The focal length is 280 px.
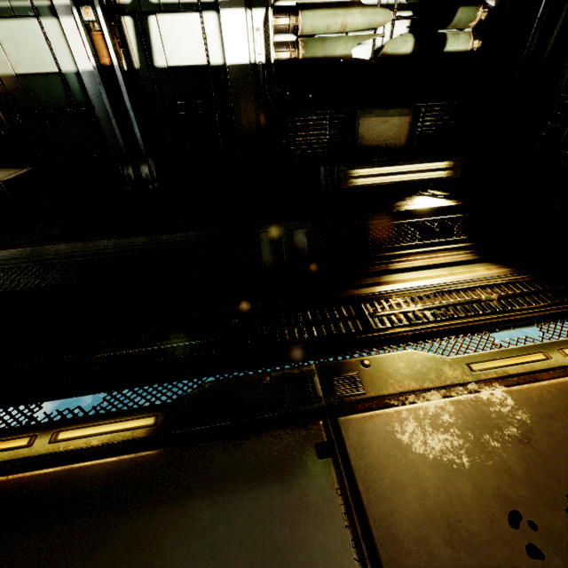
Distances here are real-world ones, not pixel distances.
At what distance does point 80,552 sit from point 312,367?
1.58m

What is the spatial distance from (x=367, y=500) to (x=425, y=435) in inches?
21.4

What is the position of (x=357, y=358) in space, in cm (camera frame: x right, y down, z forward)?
(56, 57, 217)

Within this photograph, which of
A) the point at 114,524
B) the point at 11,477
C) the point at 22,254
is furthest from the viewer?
the point at 22,254

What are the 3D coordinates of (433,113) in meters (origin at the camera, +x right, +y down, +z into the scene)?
(2.36, -2.70, 4.48)

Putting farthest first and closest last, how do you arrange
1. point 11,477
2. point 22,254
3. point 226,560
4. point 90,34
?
point 90,34 → point 22,254 → point 11,477 → point 226,560

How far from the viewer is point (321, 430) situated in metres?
1.81

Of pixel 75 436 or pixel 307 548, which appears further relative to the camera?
pixel 75 436

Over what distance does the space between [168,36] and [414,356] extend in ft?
14.7

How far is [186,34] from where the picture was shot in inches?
136

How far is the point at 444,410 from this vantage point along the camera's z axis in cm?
188

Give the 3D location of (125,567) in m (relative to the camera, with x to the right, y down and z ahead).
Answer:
(-0.75, 1.34, 1.35)

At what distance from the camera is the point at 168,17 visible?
3.35 m

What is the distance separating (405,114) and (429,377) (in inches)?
122

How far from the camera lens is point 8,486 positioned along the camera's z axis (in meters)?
1.63

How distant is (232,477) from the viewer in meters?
1.62

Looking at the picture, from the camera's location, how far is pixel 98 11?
10.2ft

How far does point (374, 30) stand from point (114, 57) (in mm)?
3359

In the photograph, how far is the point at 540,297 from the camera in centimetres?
270

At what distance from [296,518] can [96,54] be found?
493 cm

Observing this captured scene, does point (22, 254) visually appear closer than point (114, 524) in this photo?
No

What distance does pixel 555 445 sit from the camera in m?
1.69

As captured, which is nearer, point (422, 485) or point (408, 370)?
point (422, 485)
